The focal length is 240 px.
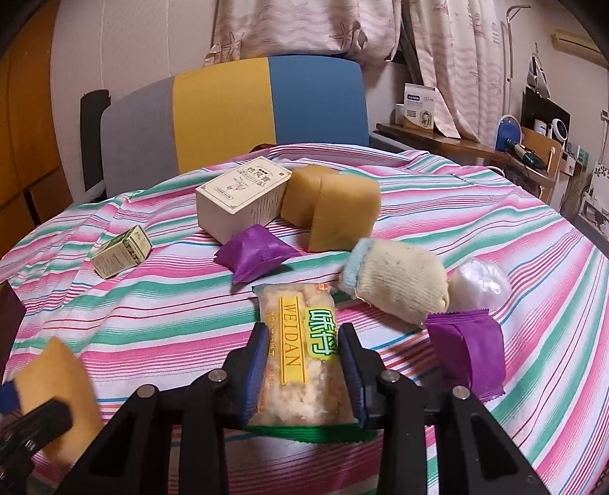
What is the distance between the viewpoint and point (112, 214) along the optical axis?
327 mm

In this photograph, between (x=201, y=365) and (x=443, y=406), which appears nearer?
(x=443, y=406)

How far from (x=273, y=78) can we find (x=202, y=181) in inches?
25.72

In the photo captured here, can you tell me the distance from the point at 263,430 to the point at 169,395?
4.1cm

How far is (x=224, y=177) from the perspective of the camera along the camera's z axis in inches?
8.82

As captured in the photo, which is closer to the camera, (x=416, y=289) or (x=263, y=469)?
(x=263, y=469)

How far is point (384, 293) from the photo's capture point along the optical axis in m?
0.146

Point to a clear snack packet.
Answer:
(300,368)

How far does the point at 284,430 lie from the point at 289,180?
0.724 ft

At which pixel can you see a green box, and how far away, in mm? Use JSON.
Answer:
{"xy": [122, 253], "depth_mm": 192}

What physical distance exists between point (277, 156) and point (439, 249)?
314 mm

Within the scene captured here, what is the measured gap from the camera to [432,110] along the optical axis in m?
0.899

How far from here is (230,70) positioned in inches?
28.15

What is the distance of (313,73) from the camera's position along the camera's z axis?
0.771m

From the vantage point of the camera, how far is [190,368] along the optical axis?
124 mm

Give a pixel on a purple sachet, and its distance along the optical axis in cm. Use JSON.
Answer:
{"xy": [257, 253], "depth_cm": 18.4}

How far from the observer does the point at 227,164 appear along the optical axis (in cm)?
41.9

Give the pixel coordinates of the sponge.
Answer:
(55, 388)

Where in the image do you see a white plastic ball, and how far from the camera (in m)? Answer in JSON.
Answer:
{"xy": [482, 281], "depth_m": 0.126}

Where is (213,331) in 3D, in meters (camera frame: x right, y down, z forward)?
(-0.062, 0.056, 0.150)

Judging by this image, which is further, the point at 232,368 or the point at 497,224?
the point at 497,224

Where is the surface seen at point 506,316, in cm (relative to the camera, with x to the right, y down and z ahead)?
(16.8, 5.3, 14.3)

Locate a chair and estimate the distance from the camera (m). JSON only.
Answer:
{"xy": [269, 107], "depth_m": 0.781}
